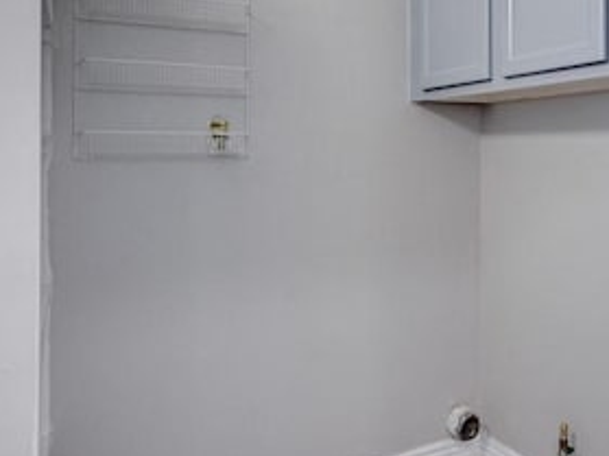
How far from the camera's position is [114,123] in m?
1.97

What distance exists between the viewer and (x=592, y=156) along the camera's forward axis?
6.00 feet

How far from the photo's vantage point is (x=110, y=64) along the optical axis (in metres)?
1.93

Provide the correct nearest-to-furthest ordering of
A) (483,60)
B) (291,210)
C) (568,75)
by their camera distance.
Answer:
(568,75) → (483,60) → (291,210)

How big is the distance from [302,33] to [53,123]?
0.78m

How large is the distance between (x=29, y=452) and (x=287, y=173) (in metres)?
1.09

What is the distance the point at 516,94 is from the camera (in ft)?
6.33

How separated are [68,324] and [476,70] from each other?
54.6 inches

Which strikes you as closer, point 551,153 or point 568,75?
point 568,75

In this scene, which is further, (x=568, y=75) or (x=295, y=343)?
(x=295, y=343)

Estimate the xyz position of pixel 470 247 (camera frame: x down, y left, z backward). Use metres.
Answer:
(0.08, -0.65, -2.42)

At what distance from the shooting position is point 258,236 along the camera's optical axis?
2.15 m

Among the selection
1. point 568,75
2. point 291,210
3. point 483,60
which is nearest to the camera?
point 568,75

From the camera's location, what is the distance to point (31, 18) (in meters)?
1.27

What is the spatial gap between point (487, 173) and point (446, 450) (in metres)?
1.06

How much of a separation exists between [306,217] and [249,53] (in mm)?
569

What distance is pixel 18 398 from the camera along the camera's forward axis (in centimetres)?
133

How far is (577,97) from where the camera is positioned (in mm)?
1867

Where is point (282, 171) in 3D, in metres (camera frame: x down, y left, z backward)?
(-0.19, 0.06, -2.15)

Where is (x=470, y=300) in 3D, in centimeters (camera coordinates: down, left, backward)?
(28, -66, -245)

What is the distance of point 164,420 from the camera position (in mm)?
2130

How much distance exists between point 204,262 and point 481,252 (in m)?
1.04

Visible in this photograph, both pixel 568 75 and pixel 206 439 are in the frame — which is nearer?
pixel 568 75
